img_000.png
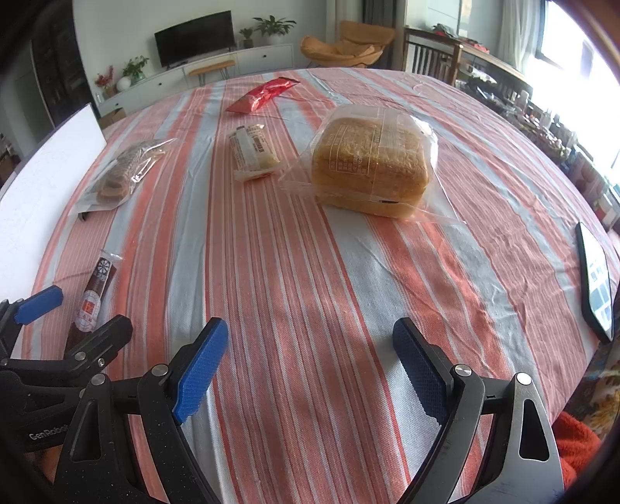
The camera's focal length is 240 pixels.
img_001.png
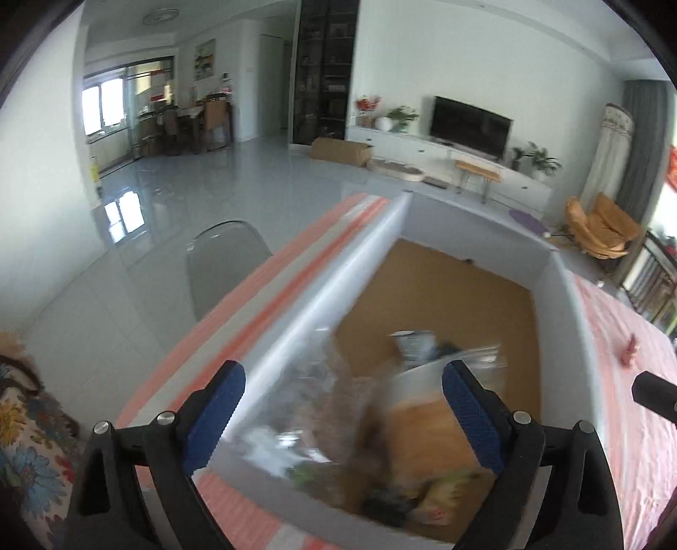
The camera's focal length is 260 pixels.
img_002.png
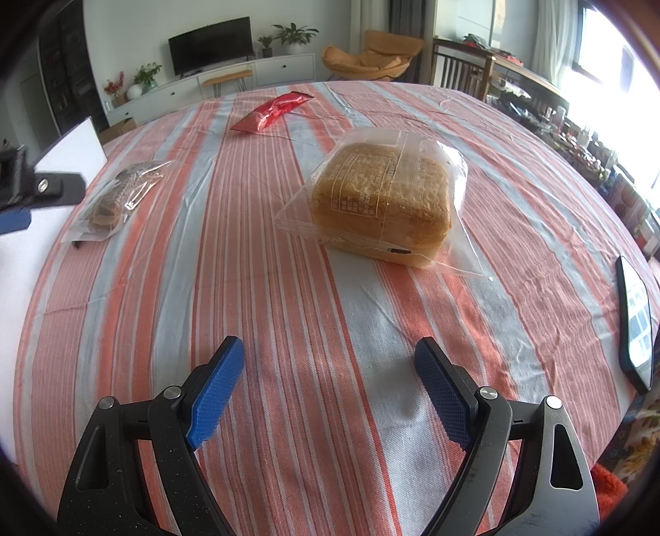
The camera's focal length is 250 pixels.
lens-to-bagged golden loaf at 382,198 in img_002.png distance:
115 mm
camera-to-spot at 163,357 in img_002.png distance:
113 mm
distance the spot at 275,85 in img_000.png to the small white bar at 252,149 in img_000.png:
190 mm
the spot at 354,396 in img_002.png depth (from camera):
104 mm
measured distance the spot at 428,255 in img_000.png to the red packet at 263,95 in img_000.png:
297 mm
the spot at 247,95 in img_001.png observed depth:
2931 mm
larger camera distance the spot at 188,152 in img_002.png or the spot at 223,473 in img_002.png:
the spot at 188,152 in img_002.png
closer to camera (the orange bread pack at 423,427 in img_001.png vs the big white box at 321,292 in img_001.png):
the orange bread pack
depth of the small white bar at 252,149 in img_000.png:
187 mm
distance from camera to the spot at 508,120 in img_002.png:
380 mm
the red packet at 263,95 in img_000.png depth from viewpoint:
276 mm
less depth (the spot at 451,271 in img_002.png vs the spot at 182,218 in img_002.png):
the spot at 451,271 in img_002.png
